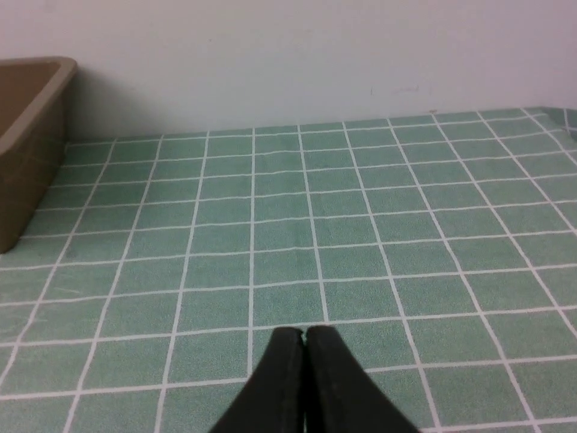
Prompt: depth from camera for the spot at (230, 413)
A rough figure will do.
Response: That's 8 centimeters.

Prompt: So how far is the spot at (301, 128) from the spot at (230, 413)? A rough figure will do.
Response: That's roughly 52 centimeters.

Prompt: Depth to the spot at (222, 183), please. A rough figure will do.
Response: Somewhere near 50 centimeters.

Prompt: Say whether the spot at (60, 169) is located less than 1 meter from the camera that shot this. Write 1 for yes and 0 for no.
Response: 1

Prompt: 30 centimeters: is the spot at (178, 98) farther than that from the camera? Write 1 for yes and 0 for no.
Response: 1

